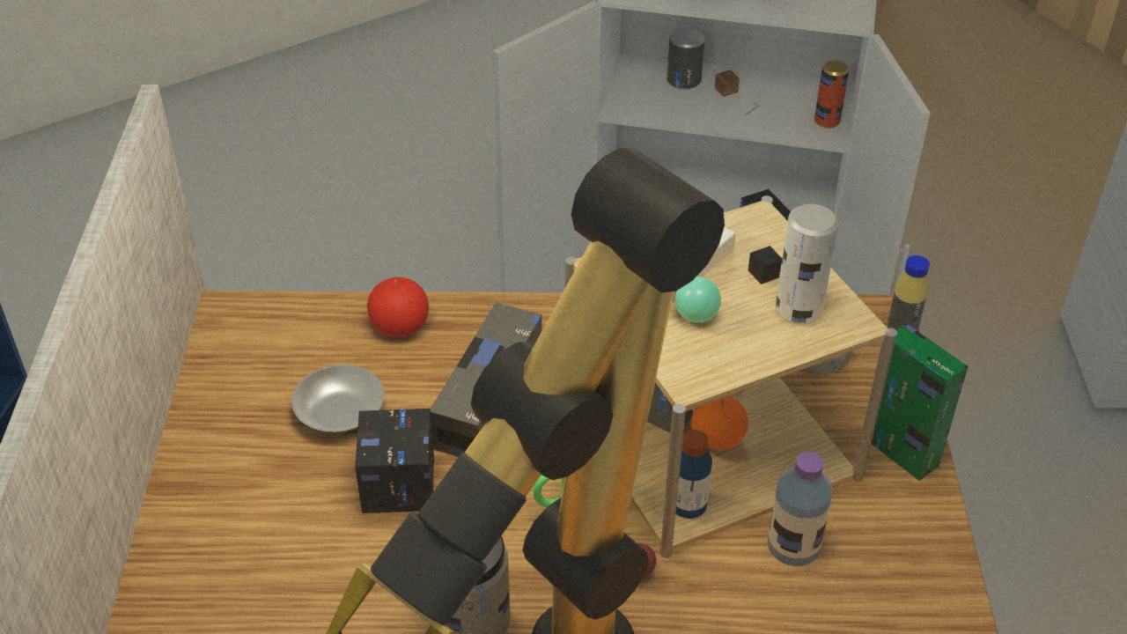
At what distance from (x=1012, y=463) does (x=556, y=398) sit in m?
1.989

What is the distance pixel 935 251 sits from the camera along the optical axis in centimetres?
341.6

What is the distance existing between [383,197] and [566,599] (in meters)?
2.278

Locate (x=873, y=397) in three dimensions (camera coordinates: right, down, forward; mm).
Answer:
(357, 93, 1607)

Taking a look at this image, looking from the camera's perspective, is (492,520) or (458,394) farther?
(458,394)

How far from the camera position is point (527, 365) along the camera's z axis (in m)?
1.209

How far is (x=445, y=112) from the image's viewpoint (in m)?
3.830

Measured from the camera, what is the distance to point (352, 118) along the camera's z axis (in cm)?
380.7

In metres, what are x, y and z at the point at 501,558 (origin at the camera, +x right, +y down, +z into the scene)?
(-0.065, 0.253, 1.459)

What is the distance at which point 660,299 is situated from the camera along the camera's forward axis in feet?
3.841

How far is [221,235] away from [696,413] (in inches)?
79.92

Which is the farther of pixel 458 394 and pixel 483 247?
pixel 483 247

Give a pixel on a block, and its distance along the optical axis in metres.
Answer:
[765, 264], 1.582 metres

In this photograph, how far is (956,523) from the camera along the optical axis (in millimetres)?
1663

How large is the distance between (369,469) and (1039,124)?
2756 mm

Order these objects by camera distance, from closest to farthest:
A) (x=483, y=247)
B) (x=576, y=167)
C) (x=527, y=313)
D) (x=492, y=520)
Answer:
(x=492, y=520) → (x=527, y=313) → (x=576, y=167) → (x=483, y=247)

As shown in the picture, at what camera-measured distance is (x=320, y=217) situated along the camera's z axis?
349.9 cm

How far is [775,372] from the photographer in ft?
4.907
